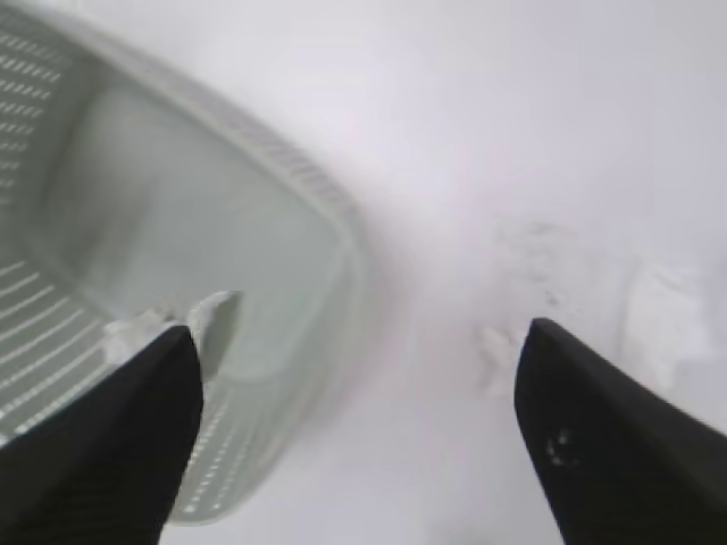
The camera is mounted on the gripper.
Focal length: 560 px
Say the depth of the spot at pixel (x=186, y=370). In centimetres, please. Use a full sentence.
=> Looking through the camera, the spot at pixel (x=186, y=370) is about 11.2 centimeters away.
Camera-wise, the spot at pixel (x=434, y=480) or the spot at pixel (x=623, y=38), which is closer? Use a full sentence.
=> Of the spot at pixel (x=434, y=480) and the spot at pixel (x=623, y=38), the one in front from the camera's view is the spot at pixel (x=623, y=38).
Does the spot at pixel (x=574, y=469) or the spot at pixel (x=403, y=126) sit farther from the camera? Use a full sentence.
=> Between the spot at pixel (x=574, y=469) and the spot at pixel (x=403, y=126), the more distant from the lens is the spot at pixel (x=403, y=126).
